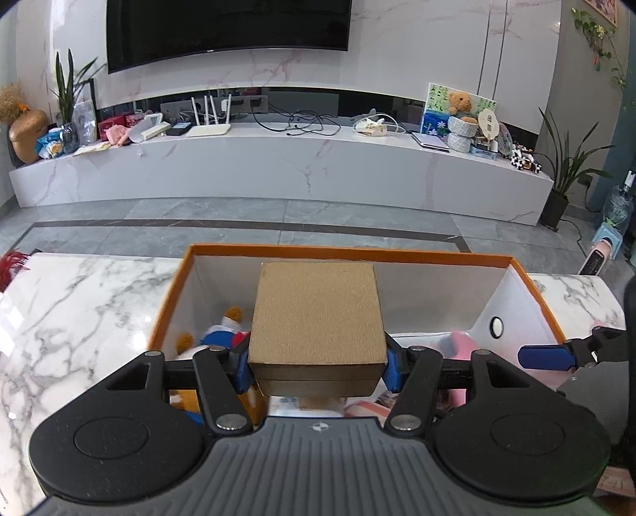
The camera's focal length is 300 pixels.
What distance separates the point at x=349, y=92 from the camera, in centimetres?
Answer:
127.4 centimetres
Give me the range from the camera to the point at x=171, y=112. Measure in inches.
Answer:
49.1 inches
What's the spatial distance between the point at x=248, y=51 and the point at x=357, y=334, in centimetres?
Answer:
145.3 centimetres
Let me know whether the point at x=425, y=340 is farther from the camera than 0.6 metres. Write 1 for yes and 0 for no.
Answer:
0
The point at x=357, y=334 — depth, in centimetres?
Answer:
11.6 centimetres
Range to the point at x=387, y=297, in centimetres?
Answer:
26.4 centimetres
